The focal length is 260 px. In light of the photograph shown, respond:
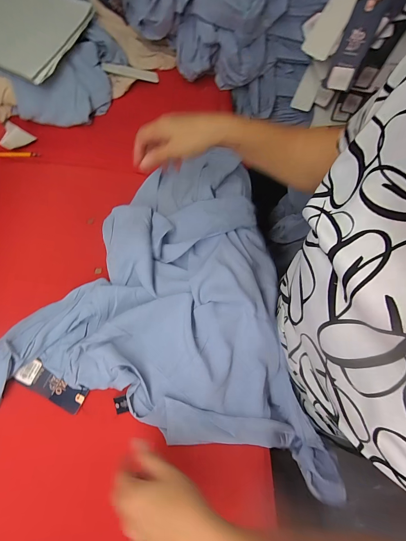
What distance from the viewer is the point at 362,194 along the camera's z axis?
0.237m

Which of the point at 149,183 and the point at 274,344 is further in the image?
the point at 149,183

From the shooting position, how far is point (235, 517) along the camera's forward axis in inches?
13.12

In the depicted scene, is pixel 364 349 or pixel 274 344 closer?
pixel 364 349

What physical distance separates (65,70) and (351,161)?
1.885ft

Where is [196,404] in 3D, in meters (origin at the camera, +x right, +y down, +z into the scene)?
(-0.012, 0.197, 0.368)

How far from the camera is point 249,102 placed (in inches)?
25.59

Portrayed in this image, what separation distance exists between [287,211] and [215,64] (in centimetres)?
46.0

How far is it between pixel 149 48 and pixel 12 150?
37.5 cm

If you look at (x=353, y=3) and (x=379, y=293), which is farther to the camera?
(x=353, y=3)

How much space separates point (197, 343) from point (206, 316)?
4.3cm

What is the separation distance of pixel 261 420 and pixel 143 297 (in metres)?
0.254

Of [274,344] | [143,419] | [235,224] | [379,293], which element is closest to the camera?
[379,293]

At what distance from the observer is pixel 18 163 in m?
0.505

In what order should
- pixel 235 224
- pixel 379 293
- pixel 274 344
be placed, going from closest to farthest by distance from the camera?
pixel 379 293, pixel 274 344, pixel 235 224

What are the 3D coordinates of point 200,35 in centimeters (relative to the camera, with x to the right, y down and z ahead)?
(-1.0, -44.3, 53.1)

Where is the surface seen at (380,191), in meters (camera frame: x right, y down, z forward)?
(0.138, -0.060, 0.225)

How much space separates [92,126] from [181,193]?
10.46 inches

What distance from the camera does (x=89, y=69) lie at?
0.552 m

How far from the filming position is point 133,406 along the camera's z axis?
36.5cm

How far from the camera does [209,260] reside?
17.02 inches

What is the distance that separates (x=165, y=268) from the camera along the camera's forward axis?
435 mm

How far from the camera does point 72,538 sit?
1.160ft
